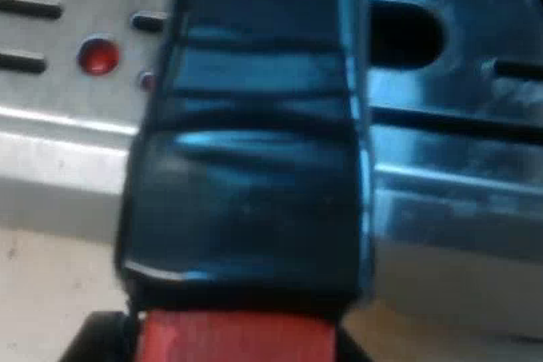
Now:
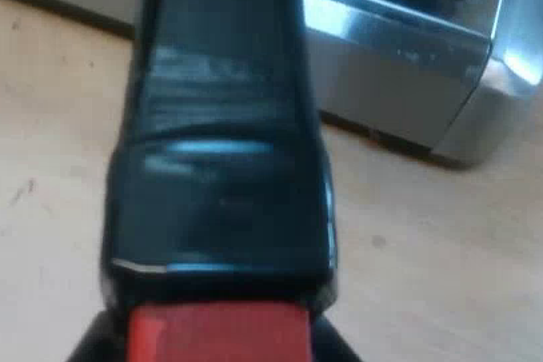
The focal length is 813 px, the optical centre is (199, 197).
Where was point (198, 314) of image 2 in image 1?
moved
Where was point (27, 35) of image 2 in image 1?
[29, 258]
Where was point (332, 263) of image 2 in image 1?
on the gripper
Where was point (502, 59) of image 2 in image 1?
out of view
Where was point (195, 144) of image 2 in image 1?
moved
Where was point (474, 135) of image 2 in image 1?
out of view
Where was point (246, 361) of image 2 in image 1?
moved
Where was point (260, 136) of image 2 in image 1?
moved
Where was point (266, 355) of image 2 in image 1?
moved
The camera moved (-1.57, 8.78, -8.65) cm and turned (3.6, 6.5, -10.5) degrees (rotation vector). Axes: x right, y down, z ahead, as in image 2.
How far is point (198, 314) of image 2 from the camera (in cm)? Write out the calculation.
Same point in image 1: it moved, so can't triangulate
Estimated depth ~ 9.0 cm
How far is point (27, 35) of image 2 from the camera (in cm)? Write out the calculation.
Same point in image 1: (29, 258)
Lens distortion: small
With the camera's turn undone = (29, 258) rotated by (-3.6, -6.5, 10.5) degrees = (-84, 270)
Shift in y = 270 - 35 = 235 px
Pixels from centre = 270 - 197 = 73 px
Depth = (focal length * move down - pixels from centre * move ahead) / shift = (813 * 8.78 - 73 * (-8.65)) / 235 = (7138.14 - (-631.45)) / 235 = 7769.59 / 235 = 33.1 cm
